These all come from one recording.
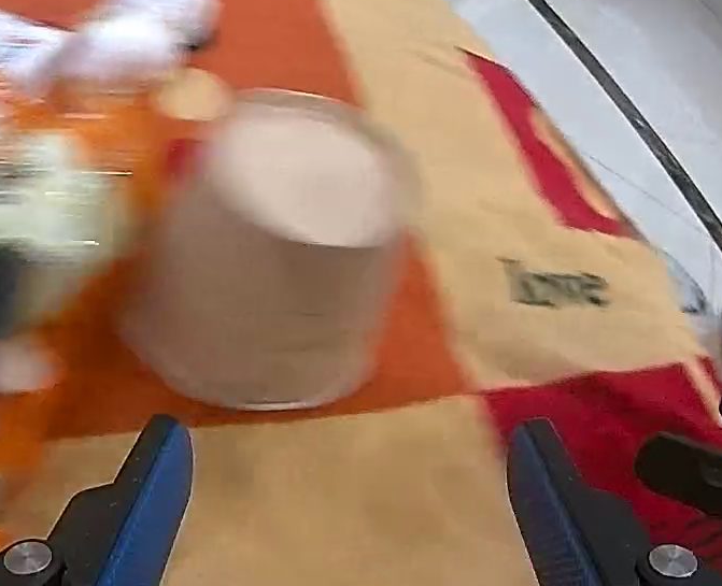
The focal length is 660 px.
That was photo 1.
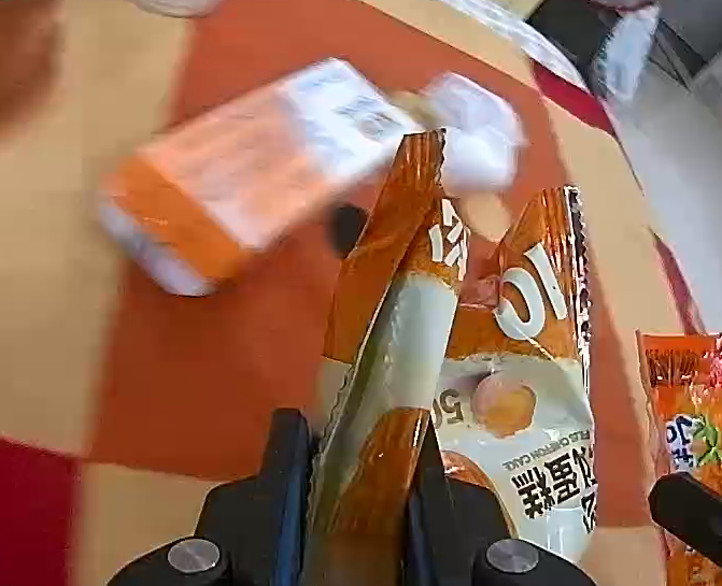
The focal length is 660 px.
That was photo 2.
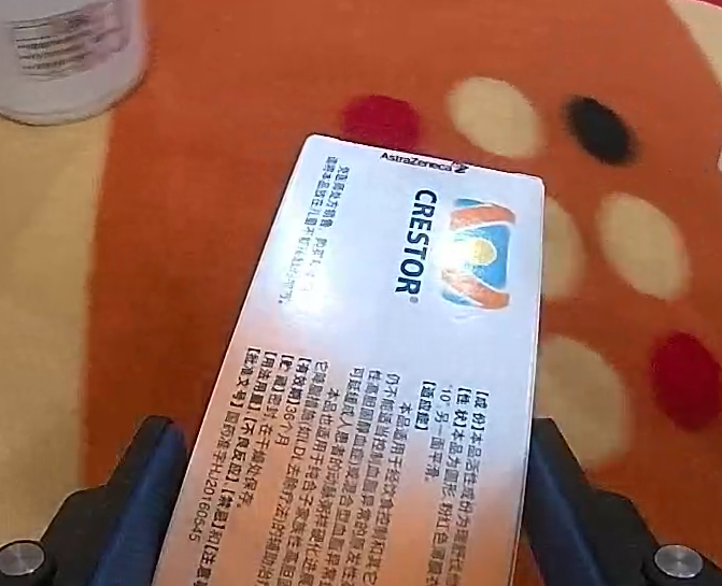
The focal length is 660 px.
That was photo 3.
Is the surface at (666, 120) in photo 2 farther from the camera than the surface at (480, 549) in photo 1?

yes

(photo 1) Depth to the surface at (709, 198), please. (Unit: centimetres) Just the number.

143.8

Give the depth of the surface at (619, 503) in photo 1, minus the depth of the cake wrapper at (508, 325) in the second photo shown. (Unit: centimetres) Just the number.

-5.1

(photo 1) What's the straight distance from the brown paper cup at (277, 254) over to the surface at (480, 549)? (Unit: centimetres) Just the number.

12.4

